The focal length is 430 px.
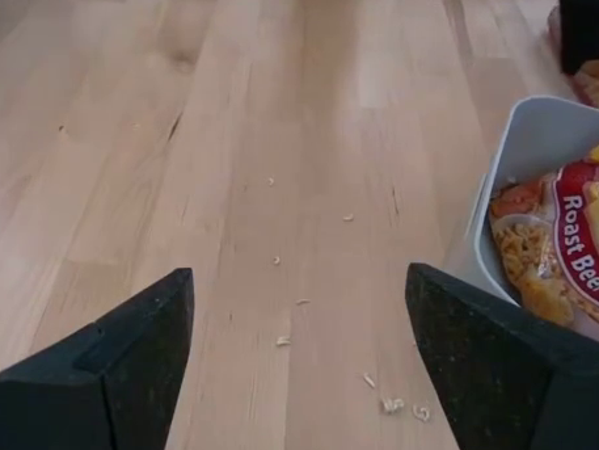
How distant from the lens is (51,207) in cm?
26.9

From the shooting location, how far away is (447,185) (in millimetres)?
307

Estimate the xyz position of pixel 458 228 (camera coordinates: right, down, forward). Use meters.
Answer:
(0.102, 0.002, 0.286)

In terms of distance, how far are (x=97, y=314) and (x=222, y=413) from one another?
0.090 meters

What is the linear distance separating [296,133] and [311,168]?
38mm

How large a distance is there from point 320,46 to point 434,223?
0.207 metres

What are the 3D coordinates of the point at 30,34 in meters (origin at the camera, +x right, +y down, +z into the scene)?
(-0.255, -0.181, 0.378)

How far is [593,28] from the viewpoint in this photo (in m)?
0.333

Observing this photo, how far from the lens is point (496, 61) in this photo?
397 mm

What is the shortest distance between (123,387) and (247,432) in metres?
0.160

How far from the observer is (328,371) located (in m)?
0.225

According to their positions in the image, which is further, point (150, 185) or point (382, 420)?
point (150, 185)

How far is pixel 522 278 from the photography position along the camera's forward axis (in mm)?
242

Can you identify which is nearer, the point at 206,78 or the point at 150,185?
the point at 150,185

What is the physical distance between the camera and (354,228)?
280mm

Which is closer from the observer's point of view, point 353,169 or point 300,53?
point 353,169

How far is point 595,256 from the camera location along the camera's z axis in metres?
0.214

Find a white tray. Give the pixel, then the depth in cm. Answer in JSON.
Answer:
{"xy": [507, 181], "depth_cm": 27.8}
